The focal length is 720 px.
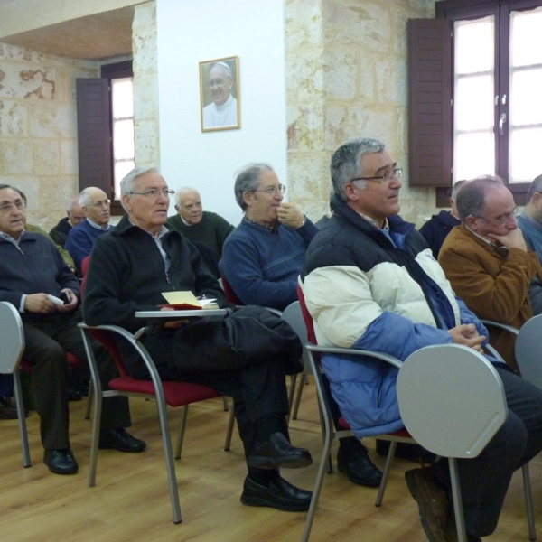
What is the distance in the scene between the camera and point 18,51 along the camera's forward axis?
7371 millimetres

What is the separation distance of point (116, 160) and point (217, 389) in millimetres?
5715

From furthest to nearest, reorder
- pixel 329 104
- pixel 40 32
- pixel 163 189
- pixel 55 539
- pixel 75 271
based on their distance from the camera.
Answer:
1. pixel 40 32
2. pixel 329 104
3. pixel 75 271
4. pixel 163 189
5. pixel 55 539

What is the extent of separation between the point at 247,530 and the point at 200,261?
119 centimetres

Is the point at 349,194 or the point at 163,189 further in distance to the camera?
the point at 163,189

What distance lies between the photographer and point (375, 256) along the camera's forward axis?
2096 millimetres

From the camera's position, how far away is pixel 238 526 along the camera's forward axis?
2279 mm

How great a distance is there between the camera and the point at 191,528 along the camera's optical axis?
2275 millimetres

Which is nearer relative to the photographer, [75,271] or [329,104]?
[75,271]

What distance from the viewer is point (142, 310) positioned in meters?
2.58

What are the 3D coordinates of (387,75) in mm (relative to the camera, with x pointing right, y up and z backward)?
(893, 1493, -5520)

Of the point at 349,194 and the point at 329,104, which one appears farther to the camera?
the point at 329,104

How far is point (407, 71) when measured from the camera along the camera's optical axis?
5641 millimetres

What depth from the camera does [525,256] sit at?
8.31ft

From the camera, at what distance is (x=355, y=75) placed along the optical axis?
525cm

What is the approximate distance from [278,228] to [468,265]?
1152 millimetres

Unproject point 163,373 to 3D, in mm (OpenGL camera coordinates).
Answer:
(-375, -359, -2531)

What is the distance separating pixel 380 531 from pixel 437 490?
1.32 ft

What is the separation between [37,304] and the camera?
3.18 meters

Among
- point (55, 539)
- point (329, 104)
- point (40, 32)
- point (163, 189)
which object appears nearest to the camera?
point (55, 539)

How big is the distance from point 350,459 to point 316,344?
78 cm

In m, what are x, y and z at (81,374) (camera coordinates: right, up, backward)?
(-1.00, -0.55, -3.82)

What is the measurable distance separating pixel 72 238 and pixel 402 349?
337 cm
